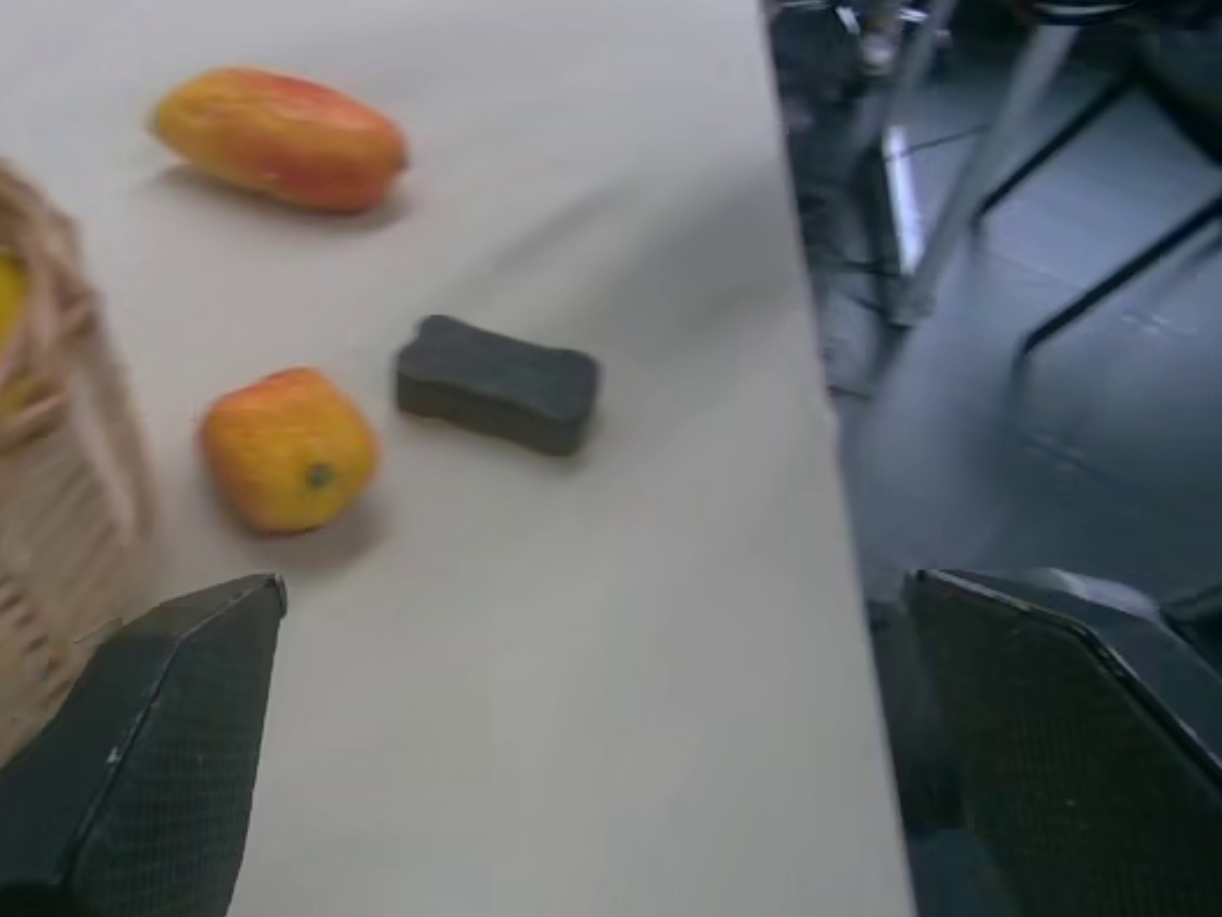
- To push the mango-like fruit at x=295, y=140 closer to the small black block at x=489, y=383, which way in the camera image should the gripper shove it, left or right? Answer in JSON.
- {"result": "right"}
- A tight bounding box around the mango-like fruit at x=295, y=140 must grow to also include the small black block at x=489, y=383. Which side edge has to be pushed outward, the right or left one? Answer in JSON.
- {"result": "right"}
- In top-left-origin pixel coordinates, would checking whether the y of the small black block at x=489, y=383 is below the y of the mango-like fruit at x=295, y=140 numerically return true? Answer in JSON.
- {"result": "no"}
